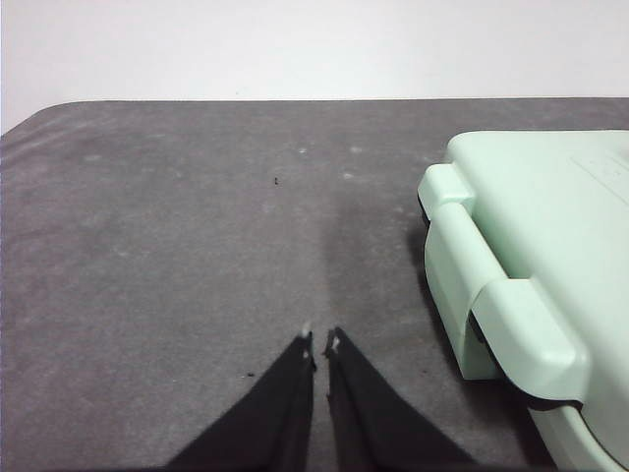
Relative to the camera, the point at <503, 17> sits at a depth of 64.7 centimeters.
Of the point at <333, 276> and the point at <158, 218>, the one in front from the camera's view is the point at <333, 276>.
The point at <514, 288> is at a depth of 19.7 centimeters.
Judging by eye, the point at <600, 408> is 15.9 centimeters from the camera.
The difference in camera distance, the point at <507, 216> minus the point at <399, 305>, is -6.6 centimeters.
